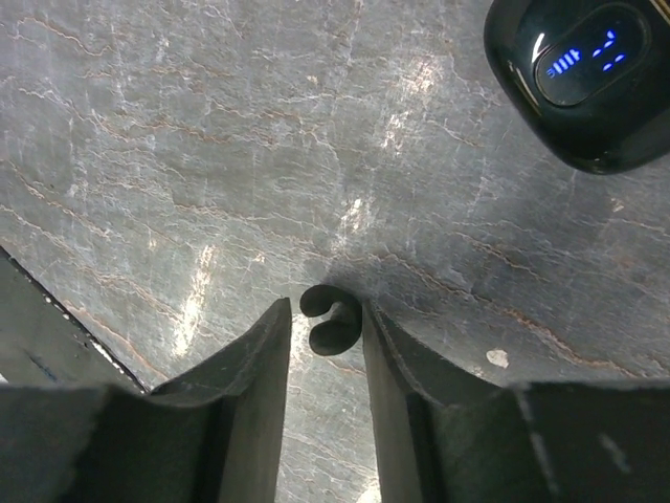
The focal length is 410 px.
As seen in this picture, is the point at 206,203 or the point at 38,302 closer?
the point at 206,203

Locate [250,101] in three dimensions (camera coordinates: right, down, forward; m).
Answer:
(-0.031, -0.057, 0.153)

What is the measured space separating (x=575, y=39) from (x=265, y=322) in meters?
0.102

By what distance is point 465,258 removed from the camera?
0.131 meters

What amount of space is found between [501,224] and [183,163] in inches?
5.19

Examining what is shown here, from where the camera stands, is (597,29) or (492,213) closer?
(597,29)

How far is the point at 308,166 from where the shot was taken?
5.87 inches

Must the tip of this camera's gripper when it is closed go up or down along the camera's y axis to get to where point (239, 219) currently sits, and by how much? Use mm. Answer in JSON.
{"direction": "up", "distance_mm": 34}

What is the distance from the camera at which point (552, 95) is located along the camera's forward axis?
90 mm

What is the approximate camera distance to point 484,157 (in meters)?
0.120

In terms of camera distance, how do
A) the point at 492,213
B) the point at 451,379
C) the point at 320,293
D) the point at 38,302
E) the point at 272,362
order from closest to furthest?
1. the point at 451,379
2. the point at 272,362
3. the point at 492,213
4. the point at 320,293
5. the point at 38,302

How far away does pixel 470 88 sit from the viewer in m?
0.117

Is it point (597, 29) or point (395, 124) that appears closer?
point (597, 29)

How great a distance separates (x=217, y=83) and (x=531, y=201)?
0.121 meters

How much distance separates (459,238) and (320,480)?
0.441 feet

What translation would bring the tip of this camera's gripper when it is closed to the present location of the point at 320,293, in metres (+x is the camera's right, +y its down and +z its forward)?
(-0.003, -0.005, 0.008)

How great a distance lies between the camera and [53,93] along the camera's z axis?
208 millimetres

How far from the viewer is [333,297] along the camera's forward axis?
156 millimetres

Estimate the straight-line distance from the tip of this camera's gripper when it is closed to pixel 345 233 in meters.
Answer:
0.028

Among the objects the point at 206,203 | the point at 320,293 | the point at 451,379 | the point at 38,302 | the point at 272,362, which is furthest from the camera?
the point at 38,302

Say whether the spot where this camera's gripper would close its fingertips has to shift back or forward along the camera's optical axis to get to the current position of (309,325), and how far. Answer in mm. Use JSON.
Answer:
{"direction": "forward", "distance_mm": 19}

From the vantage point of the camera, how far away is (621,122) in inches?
3.40

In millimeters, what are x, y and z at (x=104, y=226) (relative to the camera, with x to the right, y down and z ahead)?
(-122, -14, 217)

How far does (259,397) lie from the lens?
0.268 ft

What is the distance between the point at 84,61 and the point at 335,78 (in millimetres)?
134

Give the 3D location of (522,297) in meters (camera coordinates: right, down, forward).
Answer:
(0.059, 0.014, 0.126)

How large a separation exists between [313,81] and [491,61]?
0.062 meters
